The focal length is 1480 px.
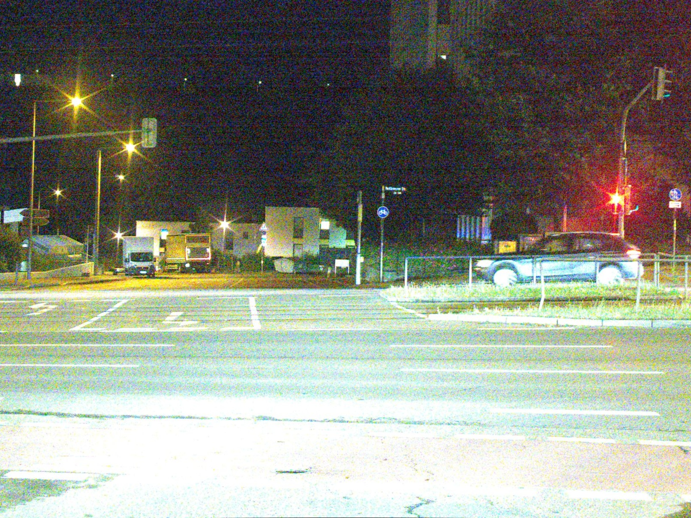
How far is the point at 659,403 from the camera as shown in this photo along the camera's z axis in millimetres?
14400

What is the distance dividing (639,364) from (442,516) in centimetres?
1018

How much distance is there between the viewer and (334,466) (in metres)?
10.1

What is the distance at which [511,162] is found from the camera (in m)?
56.1

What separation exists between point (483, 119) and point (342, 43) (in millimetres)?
22262

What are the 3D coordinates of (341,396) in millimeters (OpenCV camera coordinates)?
(-38, 1357, 14647)

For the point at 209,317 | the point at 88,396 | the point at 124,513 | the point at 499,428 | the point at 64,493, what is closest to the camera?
the point at 124,513

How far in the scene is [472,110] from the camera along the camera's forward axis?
185 ft

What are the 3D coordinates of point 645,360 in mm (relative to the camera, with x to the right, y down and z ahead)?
(3778, 1269, 18659)

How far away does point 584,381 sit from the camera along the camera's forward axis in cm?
1615

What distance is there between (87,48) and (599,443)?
21.9 metres

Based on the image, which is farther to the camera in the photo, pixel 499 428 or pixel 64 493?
pixel 499 428

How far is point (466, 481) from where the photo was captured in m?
9.61

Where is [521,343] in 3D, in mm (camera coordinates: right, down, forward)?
(2450, 1176, 20700)

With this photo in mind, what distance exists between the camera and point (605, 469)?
10.3m

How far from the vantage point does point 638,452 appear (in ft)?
36.8

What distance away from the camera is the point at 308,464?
1025 centimetres

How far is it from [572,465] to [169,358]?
8960 millimetres

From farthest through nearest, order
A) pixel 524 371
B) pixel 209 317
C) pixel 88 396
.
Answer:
1. pixel 209 317
2. pixel 524 371
3. pixel 88 396

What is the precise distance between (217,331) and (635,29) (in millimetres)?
36110

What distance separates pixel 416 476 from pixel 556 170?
43507 mm

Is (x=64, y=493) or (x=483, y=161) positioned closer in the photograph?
(x=64, y=493)

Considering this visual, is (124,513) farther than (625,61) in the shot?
No
